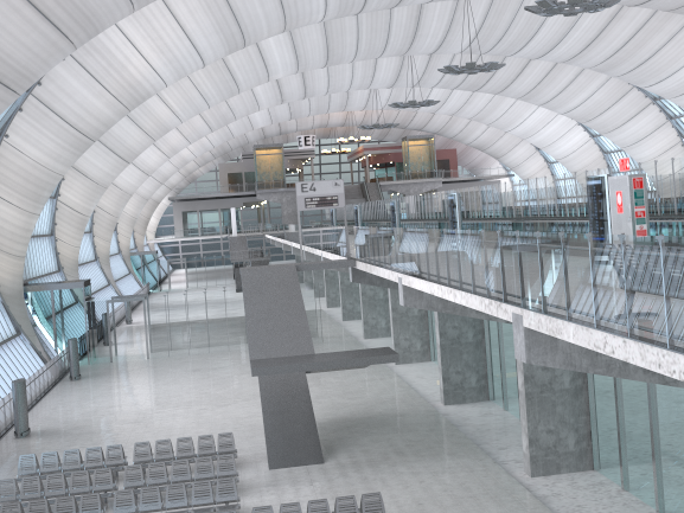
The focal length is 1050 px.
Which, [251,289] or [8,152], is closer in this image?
[251,289]

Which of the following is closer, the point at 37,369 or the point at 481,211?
the point at 481,211

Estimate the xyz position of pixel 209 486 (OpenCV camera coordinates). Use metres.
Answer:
(-2.85, 4.97, 23.35)

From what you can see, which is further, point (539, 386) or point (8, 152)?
point (8, 152)

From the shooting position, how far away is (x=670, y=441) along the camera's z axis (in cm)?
2042

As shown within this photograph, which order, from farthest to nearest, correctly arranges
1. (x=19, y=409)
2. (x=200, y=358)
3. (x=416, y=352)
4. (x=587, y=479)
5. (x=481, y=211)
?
(x=200, y=358) → (x=416, y=352) → (x=481, y=211) → (x=19, y=409) → (x=587, y=479)

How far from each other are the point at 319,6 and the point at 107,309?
1809 cm

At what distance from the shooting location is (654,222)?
21087 millimetres

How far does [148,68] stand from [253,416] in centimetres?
1844

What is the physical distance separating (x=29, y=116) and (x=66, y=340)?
42.0ft

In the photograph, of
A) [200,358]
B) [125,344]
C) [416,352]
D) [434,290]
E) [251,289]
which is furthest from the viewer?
[125,344]

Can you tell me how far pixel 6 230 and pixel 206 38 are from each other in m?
12.1

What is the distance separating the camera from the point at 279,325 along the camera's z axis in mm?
28953

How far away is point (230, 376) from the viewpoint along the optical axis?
44.8 meters

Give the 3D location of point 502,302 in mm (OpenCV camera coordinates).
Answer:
(2370, 685, 15477)

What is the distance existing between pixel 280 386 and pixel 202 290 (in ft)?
81.1

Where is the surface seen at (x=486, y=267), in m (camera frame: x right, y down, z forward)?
(2.24, 0.17, 16.17)

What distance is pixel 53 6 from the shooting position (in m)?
28.4

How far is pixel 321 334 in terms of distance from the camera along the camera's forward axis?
53.9m

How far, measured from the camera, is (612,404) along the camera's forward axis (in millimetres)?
23494

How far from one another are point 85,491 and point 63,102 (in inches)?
938

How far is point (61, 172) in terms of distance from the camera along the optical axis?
160 feet

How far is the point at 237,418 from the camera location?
3507cm
